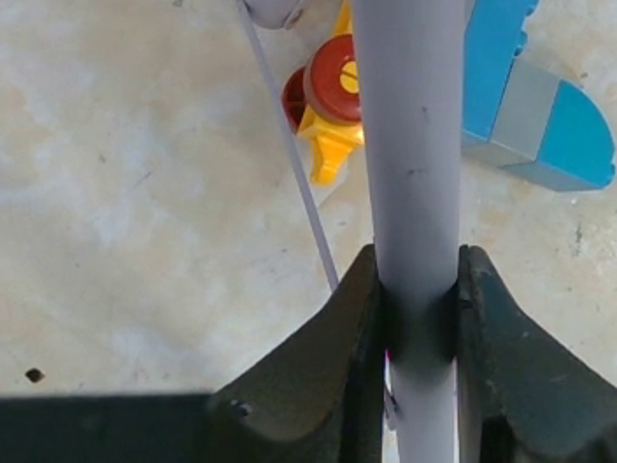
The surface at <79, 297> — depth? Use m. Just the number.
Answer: 0.282
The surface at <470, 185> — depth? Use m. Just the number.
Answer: 0.287
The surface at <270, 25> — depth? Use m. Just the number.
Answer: 0.280
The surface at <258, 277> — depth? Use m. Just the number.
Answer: 0.284
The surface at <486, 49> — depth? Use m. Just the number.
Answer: 0.248
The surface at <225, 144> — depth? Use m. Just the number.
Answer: 0.285
